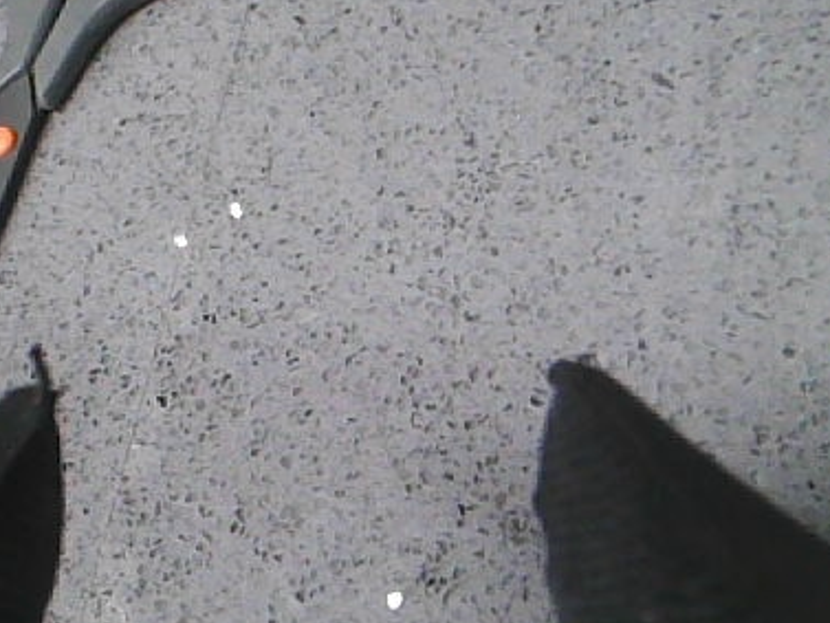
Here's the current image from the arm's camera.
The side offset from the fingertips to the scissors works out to 76 mm to the left.
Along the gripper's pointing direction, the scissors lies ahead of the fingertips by 244 mm.
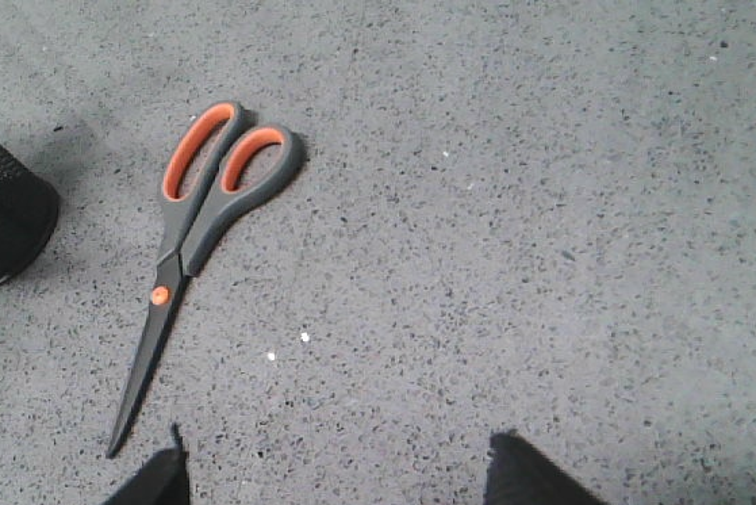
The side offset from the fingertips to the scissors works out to 70 mm to the left.
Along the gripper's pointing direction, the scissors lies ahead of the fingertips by 239 mm.
